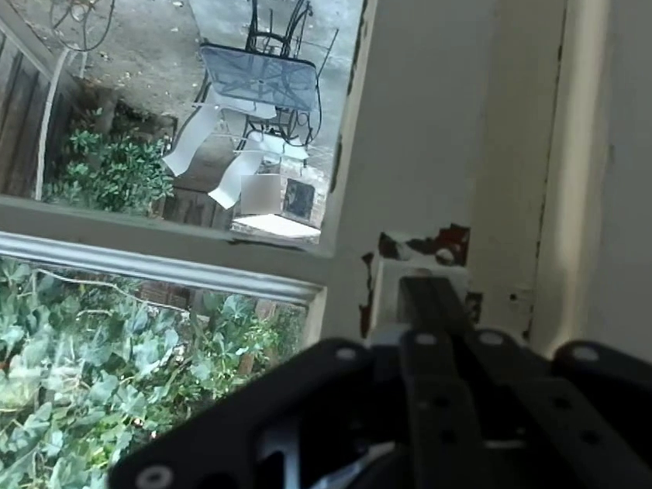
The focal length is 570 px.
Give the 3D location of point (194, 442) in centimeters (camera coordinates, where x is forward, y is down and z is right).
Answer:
(9.2, 3.2, -2.1)

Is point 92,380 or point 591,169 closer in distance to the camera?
point 591,169

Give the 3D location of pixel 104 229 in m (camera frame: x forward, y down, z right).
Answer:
(0.221, -0.006, -0.086)

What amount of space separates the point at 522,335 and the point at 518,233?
0.046 m

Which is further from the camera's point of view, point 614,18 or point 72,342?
point 72,342

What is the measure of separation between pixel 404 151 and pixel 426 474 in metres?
0.150

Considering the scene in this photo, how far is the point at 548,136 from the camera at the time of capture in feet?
0.873

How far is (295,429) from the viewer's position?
0.102m

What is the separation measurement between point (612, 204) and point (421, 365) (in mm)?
141

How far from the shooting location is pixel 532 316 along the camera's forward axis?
0.253 metres

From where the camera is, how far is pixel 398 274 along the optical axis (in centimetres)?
18.4

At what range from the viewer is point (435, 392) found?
100 mm

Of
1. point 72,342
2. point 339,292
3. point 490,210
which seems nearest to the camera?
point 339,292

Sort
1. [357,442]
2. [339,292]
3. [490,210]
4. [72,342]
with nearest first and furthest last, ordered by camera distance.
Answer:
1. [357,442]
2. [339,292]
3. [490,210]
4. [72,342]

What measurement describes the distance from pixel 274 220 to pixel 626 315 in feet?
15.421

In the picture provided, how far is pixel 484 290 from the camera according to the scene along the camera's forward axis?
255 mm

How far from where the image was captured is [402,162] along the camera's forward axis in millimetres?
210

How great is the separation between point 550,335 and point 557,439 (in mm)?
161

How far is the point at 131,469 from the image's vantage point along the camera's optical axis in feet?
0.281

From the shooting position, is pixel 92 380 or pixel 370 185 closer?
pixel 370 185

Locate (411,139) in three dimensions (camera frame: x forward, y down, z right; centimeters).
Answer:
(21.3, -3.9, 3.2)

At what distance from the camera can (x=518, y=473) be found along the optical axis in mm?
89
